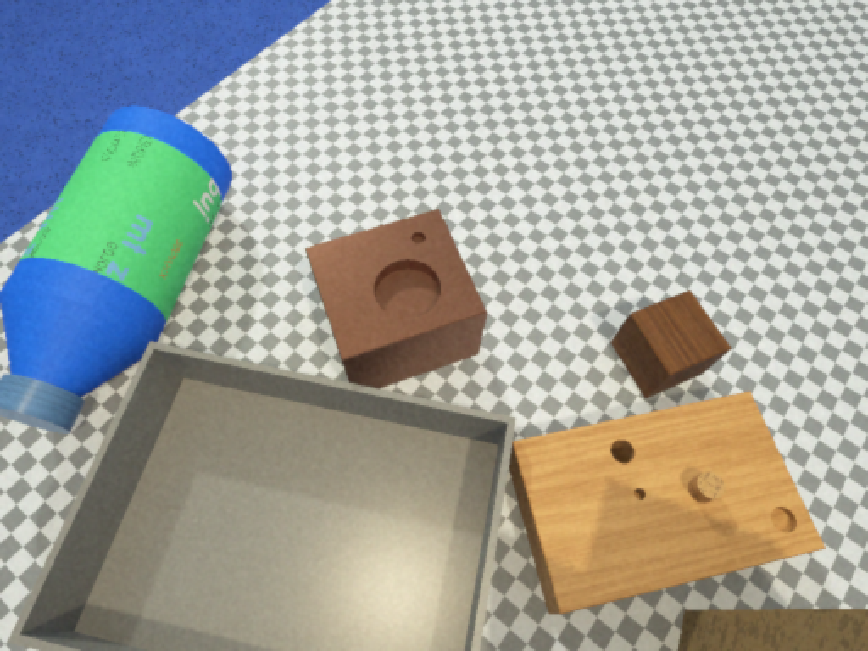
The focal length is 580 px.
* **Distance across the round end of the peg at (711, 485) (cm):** 1.0
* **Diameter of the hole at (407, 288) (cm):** 2.8
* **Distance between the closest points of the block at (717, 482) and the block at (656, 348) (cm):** 1.1
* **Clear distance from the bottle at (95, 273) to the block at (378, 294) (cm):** 5.5
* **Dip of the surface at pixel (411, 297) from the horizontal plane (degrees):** 0
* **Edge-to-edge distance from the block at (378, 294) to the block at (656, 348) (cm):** 6.3
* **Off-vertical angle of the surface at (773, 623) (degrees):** 0
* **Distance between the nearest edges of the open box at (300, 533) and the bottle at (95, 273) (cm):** 0.5
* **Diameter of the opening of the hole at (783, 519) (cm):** 0.9
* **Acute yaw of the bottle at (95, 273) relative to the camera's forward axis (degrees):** 10
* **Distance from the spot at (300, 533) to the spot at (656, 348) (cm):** 16.4
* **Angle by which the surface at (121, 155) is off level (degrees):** 3
